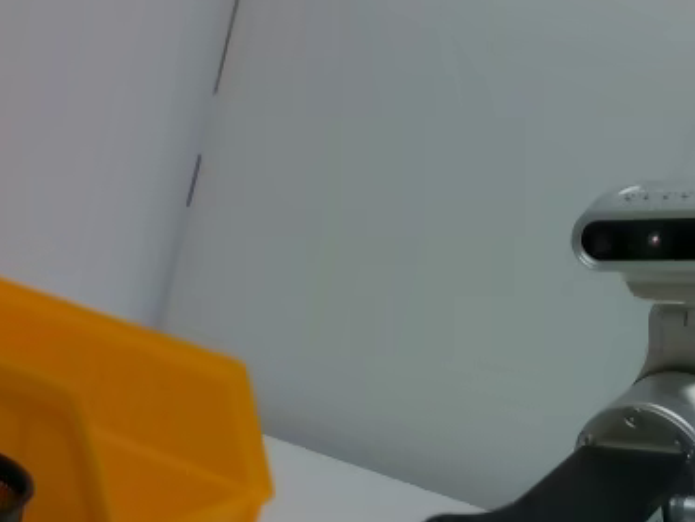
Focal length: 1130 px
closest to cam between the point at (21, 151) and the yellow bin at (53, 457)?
yellow bin at (53, 457)
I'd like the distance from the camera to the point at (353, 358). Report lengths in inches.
37.3
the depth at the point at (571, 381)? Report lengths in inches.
35.6
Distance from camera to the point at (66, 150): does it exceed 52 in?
No
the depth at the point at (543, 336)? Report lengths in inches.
35.7
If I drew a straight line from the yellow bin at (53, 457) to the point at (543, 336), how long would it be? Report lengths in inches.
20.3
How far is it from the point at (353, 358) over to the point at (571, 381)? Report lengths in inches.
7.2
